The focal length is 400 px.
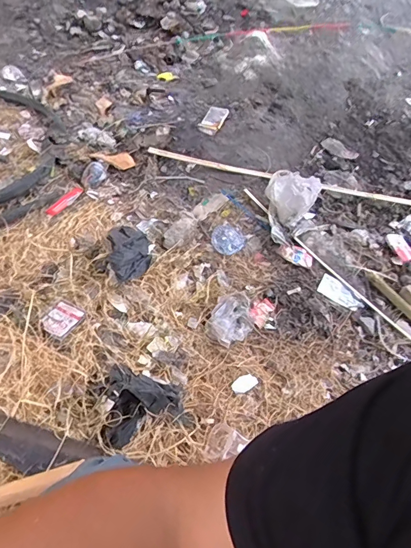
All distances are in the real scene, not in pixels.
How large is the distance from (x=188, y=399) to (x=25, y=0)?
192.6 centimetres

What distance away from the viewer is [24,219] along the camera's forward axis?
105.0cm

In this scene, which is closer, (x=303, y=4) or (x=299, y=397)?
(x=299, y=397)

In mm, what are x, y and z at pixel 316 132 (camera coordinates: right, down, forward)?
(386, -492, 1387)

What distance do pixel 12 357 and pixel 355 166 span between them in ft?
3.79

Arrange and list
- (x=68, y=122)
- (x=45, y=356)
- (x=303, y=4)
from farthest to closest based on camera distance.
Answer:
(x=303, y=4) > (x=68, y=122) > (x=45, y=356)

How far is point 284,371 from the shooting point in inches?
34.95

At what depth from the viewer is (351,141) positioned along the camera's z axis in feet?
4.57

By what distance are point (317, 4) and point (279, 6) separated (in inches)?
9.15

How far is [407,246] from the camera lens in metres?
1.15

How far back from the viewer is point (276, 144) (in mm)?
1315

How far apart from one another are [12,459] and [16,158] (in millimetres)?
882

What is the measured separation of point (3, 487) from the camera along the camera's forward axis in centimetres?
65.1

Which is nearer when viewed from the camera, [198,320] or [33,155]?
[198,320]

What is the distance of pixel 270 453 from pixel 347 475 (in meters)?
0.07

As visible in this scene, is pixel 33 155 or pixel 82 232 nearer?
pixel 82 232

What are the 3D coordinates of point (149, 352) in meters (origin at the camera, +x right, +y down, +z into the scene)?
(-0.118, 0.167, 0.845)

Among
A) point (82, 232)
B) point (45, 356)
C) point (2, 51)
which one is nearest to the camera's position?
point (45, 356)

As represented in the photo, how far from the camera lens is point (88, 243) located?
1.03 meters

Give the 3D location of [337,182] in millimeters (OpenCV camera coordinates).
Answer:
(412, -285, 1247)

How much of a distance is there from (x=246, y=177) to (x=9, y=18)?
1345 mm

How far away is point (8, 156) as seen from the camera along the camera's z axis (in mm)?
1204

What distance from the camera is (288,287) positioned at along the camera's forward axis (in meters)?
1.01
